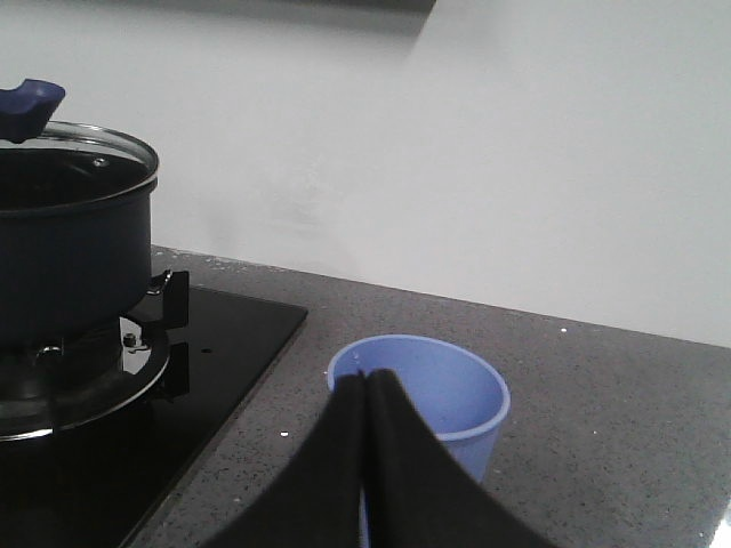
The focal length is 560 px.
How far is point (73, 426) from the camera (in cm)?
34.7
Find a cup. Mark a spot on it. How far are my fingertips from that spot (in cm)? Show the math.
Where the fingertips would meet: pixel (373, 413), depth ≈ 11.7 cm
Cup: pixel (447, 400), depth ≈ 28.5 cm
Forward = object depth - fingertip depth = 28.5 - 11.7 = 16.8 cm
Right of the fingertips ≈ 3.9 cm
Down from the fingertips ≈ 3.8 cm
Total distance = √(forward² + right² + down²) = √(16.8² + 3.9² + 3.8²) = 17.7 cm
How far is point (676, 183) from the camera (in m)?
0.53
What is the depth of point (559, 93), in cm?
52.4
